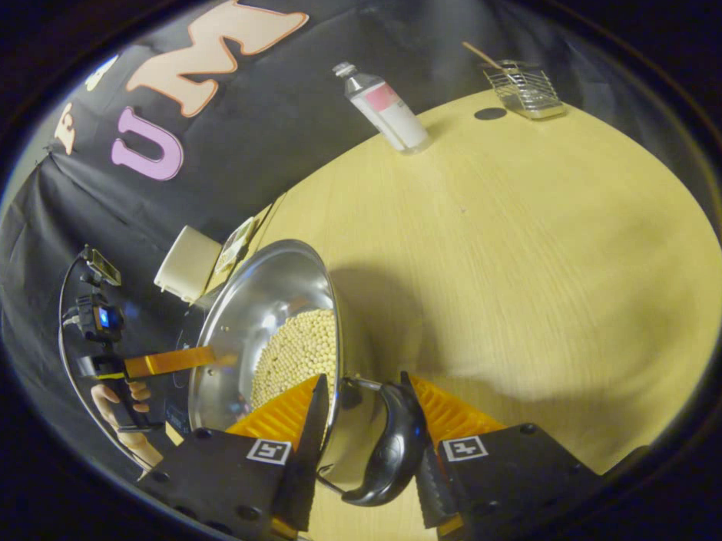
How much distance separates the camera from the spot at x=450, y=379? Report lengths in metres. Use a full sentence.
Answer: Seen from the camera, the spot at x=450, y=379 lies at a depth of 0.15 metres.
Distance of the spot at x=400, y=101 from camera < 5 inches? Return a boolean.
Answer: false
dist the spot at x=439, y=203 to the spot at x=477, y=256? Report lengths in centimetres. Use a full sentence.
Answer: Going straight from the spot at x=439, y=203 to the spot at x=477, y=256 covers 9 centimetres.
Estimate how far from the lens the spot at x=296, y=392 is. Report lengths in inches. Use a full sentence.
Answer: In camera coordinates, the spot at x=296, y=392 has a depth of 4 inches.
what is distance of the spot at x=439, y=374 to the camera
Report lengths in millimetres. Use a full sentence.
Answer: Along the camera's viewing axis, the spot at x=439, y=374 is 157 millimetres out.
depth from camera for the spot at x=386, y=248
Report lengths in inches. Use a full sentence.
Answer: Measured from the camera, the spot at x=386, y=248 is 10 inches away.
